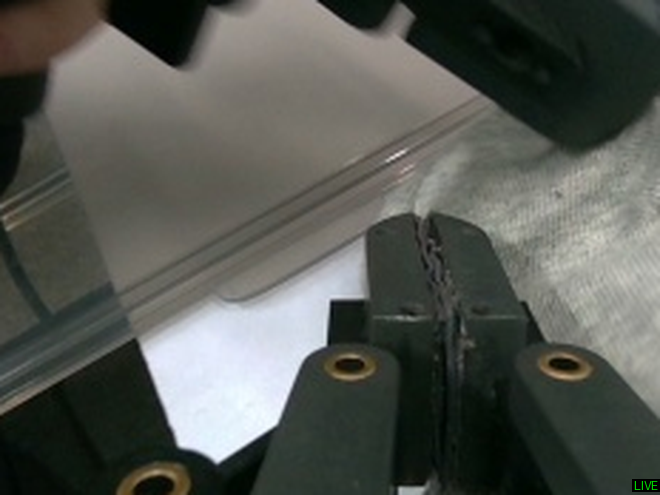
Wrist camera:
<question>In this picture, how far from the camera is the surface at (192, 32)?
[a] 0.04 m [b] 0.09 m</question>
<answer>[b]</answer>
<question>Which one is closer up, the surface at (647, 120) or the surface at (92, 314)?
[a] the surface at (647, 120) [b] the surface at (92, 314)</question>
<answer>[a]</answer>
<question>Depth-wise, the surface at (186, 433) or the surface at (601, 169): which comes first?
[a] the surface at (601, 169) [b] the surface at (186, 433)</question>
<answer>[a]</answer>
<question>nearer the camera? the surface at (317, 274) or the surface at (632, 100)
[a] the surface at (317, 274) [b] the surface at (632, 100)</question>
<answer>[b]</answer>
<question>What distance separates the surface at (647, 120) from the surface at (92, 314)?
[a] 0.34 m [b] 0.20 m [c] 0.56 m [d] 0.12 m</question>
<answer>[d]</answer>
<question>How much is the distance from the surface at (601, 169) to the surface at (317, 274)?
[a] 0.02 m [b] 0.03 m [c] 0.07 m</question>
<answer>[c]</answer>
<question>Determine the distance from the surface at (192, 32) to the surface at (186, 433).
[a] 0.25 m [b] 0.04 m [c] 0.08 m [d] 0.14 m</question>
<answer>[c]</answer>
